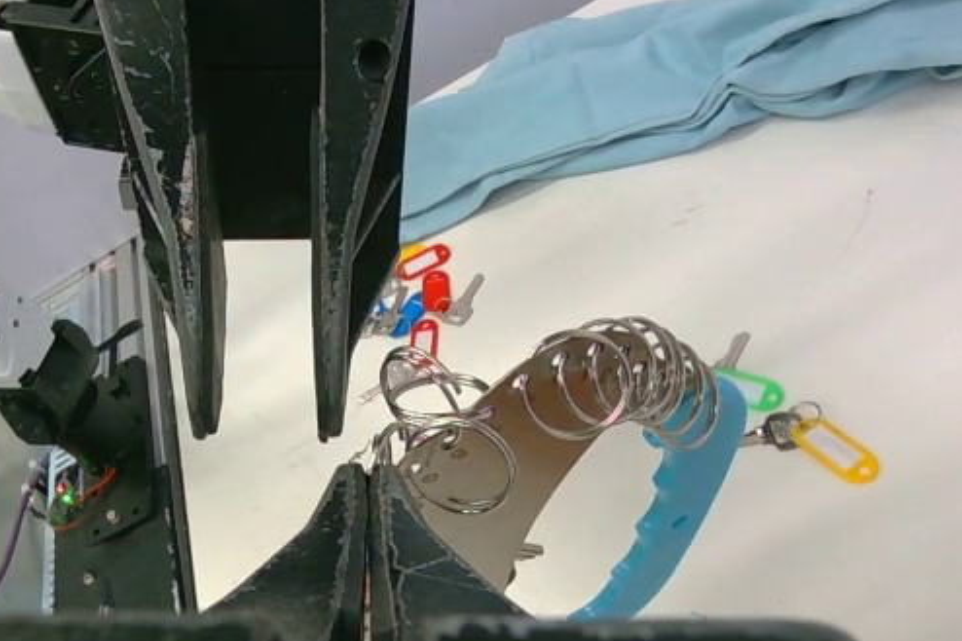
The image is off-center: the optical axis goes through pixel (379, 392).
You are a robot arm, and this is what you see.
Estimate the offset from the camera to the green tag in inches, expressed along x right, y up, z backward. (9.3, -0.1, -18.3)
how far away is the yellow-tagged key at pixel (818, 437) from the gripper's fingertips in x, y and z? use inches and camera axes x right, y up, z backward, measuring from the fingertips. (10.1, -0.4, -11.2)
